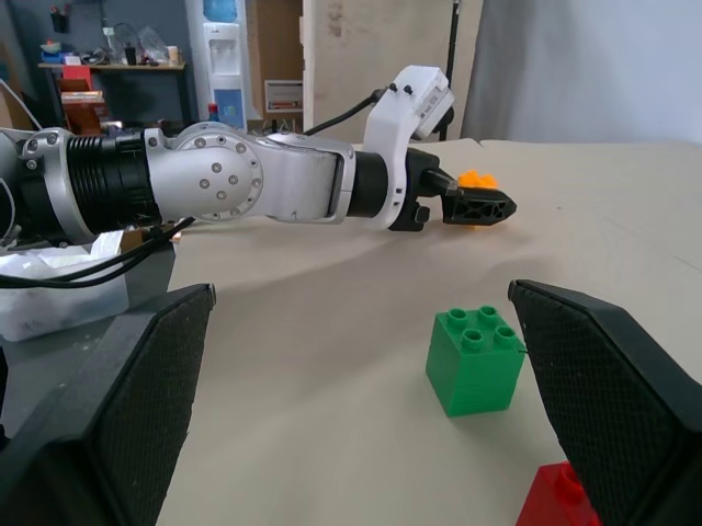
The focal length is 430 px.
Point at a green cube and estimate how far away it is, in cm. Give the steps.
Pixel: (474, 359)
Edge pixels: (472, 309), (479, 413)
Span in the image = sqrt((479 - 472)^2 + (413 - 309)^2) = 104 px
Real span ≈ 4.9 cm
Distance from the camera = focal length * real span / span in the image = 430 * 4.9 / 104 = 20.3 cm
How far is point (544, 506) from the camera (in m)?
0.13
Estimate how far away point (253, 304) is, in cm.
27.9
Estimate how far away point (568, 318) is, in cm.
7.9
